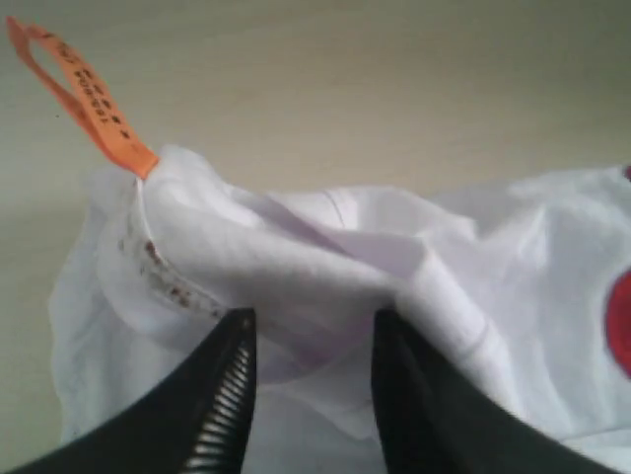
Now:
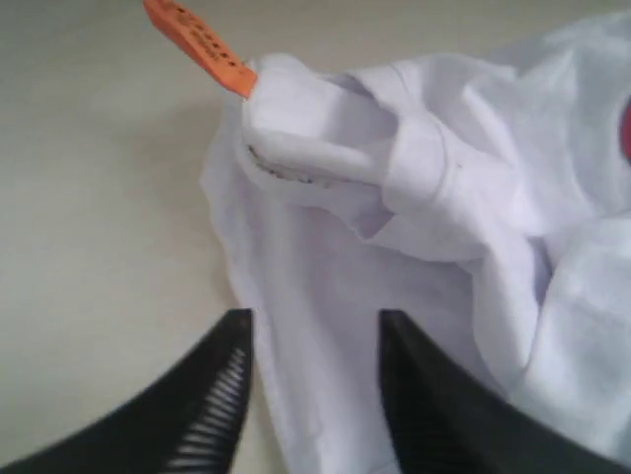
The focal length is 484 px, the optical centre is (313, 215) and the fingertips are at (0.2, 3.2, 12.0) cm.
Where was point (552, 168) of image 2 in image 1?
[520, 356]
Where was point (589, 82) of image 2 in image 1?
[564, 253]
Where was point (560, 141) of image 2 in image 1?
[530, 324]
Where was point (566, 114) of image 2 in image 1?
[537, 290]
